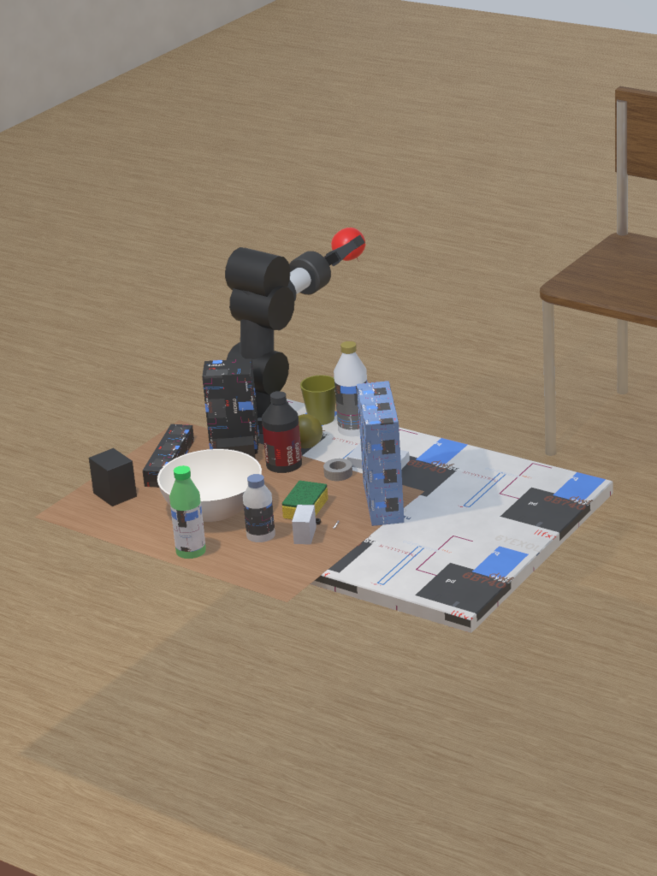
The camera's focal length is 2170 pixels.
camera depth of the bowl located at 214,480:
4.09 m
the box located at 168,452 range from camera:
4.17 m
closer one (the block located at 304,524, pixel 142,401):
the block located at 304,524
pixel 310,386 z-depth:
4.31 m
spatial distance pixel 223,506 to the box located at 168,452:
0.28 m
direct distance the bowl located at 214,480–pixel 296,535:
0.26 m
closer one (pixel 656,181, pixel 223,506):
pixel 223,506
pixel 296,535 camera range:
3.90 m
